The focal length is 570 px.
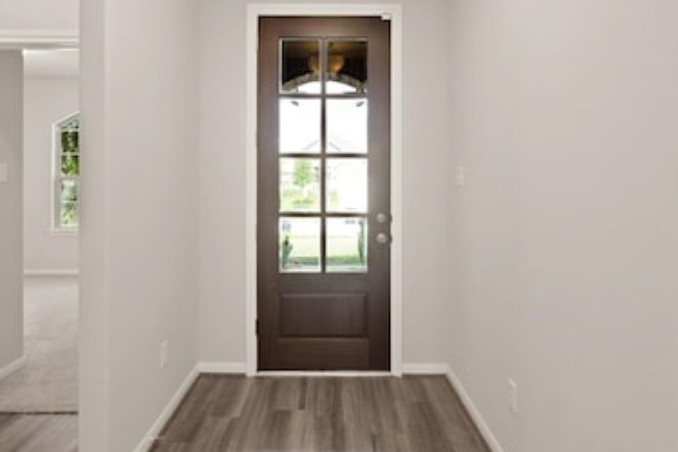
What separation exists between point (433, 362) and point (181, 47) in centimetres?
252

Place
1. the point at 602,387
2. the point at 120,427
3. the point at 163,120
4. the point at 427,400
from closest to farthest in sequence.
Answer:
the point at 602,387
the point at 120,427
the point at 163,120
the point at 427,400

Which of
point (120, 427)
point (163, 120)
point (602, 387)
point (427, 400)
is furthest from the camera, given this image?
point (427, 400)

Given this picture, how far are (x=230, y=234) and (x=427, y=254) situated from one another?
4.27 feet

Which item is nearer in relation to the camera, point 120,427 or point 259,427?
point 120,427

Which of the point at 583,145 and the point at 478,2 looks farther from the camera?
the point at 478,2

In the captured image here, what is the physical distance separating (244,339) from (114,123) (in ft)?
6.40

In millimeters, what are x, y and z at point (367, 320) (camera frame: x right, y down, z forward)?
(190, 617, 3809)

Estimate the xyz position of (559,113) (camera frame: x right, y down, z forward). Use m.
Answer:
(0.75, -0.38, 1.92)

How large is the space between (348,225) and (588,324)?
2.19m

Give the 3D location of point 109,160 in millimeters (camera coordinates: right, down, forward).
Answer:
(-891, -259, 2187)

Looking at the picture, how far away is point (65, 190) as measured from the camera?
8169mm

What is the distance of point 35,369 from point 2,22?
2.25m

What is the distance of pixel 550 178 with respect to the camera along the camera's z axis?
6.62 ft

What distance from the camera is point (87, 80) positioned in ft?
7.02

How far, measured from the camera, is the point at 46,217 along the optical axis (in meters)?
8.06

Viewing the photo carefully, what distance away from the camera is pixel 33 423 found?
302 centimetres

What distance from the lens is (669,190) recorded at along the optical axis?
1.30 m

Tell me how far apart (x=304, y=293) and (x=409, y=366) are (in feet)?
2.74

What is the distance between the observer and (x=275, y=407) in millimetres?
3255

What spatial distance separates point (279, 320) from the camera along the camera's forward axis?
150 inches

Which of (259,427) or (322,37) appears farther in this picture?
(322,37)

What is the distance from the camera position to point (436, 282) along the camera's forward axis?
379 centimetres
